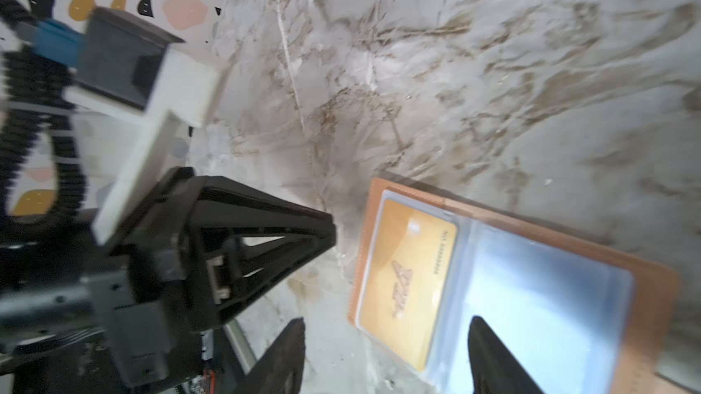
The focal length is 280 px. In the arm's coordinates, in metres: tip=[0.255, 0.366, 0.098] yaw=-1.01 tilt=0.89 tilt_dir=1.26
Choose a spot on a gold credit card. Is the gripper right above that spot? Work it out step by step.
Gold credit card: at (415, 237)
Spot straight below the gripper: (473, 294)
Gap right in the image ≈ -0.035 m
Gap up in the image ≈ 0.028 m
Image right, in the arm's axes = (cos(yaw), sin(yaw)) = (cos(-1.01), sin(-1.01)) = (0.532, -0.847)
Image up, in the arm's axes = (-sin(yaw), cos(yaw)) = (0.847, 0.532)
Move = gap right × image right + gap up × image up = -0.035 × (0.532, -0.847) + 0.028 × (0.847, 0.532) = (0.005, 0.045) m
Target = tip + move = (0.255, 0.366) + (0.005, 0.045) = (0.260, 0.411) m
Distance to move = √(0.005² + 0.045²) = 0.045 m
Lined up (within 0.02 m)? 0.045 ≥ 0.02, so no
